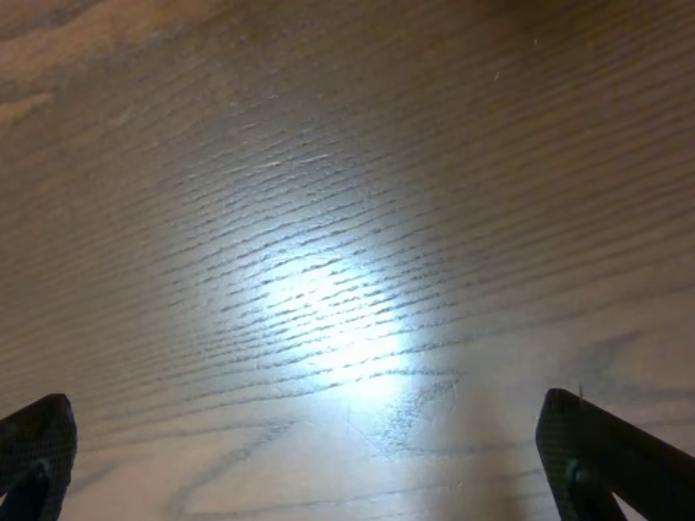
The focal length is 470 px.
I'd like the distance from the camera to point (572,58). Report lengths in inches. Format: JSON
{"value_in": 6.7}
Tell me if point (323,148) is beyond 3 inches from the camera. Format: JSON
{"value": true}
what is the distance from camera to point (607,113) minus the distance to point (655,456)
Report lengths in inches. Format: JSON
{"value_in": 4.2}
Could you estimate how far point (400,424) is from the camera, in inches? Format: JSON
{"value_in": 9.4}
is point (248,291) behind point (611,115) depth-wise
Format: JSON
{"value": true}
